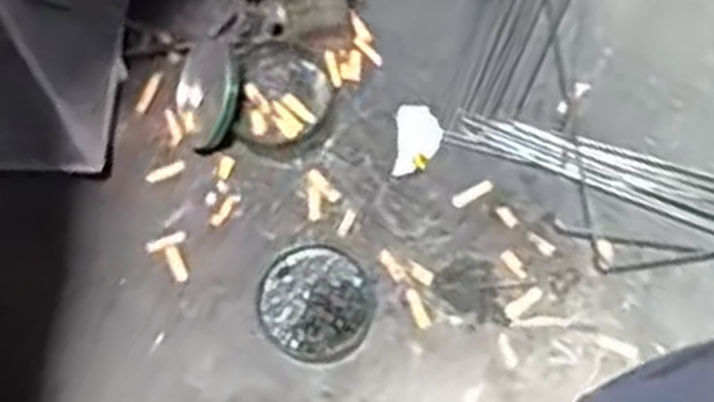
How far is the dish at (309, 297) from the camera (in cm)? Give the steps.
Edge pixels: (256, 304), (377, 304)
Actual size ≈ 10.0 cm
Size in the image = 377 - 256 = 121 px
Focal length ≈ 1090 px
Distance = focal length * actual size / size in the image = 1090 * 10.0 / 121 = 90.1 cm
